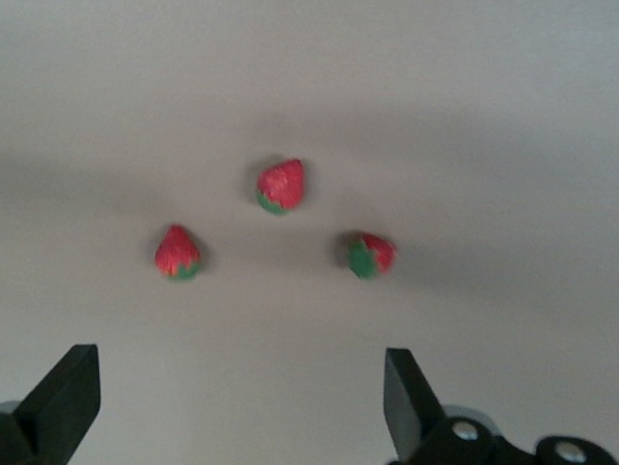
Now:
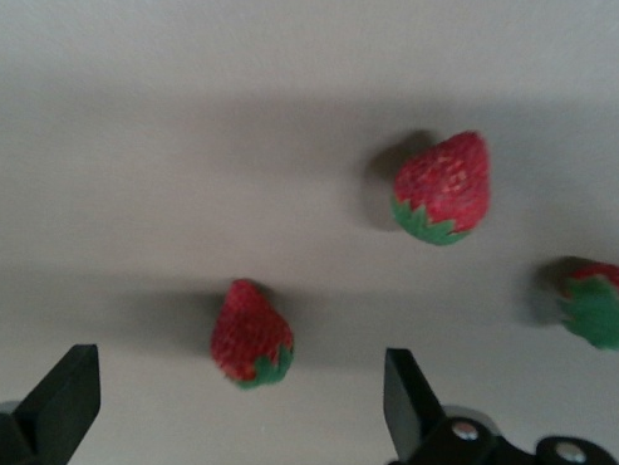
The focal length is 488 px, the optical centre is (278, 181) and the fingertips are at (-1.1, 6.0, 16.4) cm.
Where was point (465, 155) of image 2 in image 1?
[290, 171]
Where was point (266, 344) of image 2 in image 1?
[184, 258]
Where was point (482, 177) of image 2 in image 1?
[299, 183]
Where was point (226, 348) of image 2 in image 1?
[163, 259]
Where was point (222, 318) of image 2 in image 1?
[163, 243]
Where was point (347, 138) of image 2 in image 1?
[237, 154]
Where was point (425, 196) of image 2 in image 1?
[271, 190]
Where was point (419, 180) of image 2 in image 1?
[268, 181]
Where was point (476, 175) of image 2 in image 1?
[296, 182]
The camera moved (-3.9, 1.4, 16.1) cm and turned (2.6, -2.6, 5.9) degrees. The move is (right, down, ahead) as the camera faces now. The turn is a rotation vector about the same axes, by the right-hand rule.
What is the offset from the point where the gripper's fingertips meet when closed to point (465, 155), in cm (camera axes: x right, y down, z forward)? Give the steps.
Same point in image 1: (290, 171)
Lens distortion: small
Corrected for the turn = (290, 171) rotated by (-2.6, 2.6, -5.9) degrees = (312, 191)
Parallax in x = 312 - 465 = -153 px
Pixels from centre = 312 - 278 = 34 px
Depth = (focal length * move right - pixels from centre * move ahead) / parallax = (488 * (-3.9) - 34 * 16.1) / (-153) = (-1903.2 - 547.4) / (-153) = -2450.6 / (-153) = 16.0 cm
Right of the camera = (x - centre x) * depth / focal length = (465 - 278) * 16.0 / 488 = 6.1 cm
Down from the camera = (y - centre y) * depth / focal length = (155 - 181) * 16.0 / 488 = -0.9 cm
From the fingertips = (right, down, depth) - fingertips = (6.1, -0.9, 16.0) - (-1.1, 6.0, 16.4) = (7.2, -6.9, -0.4) cm
Between the fingers? no
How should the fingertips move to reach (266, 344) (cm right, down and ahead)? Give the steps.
Same point in image 1: (184, 258)
Lens distortion: small
Corrected for the turn = (184, 258) rotated by (-2.6, 2.6, -5.9) degrees = (216, 288)
Parallax in y = 288 - 344 = -56 px
Pixels from centre = 288 - 181 = 107 px
Depth = (focal length * move down - pixels from centre * move ahead) / parallax = (488 * 1.4 - 107 * 16.1) / (-56) = (683.2 - 1722.7) / (-56) = -1039.5 / (-56) = 18.6 cm
Right of the camera = (x - centre x) * depth / focal length = (266 - 278) * 18.6 / 488 = -0.5 cm
Down from the camera = (y - centre y) * depth / focal length = (344 - 181) * 18.6 / 488 = 6.2 cm
From the fingertips = (right, down, depth) - fingertips = (-0.5, 6.2, 18.6) - (-1.1, 6.0, 16.4) = (0.6, 0.2, 2.2) cm
Between the fingers? no
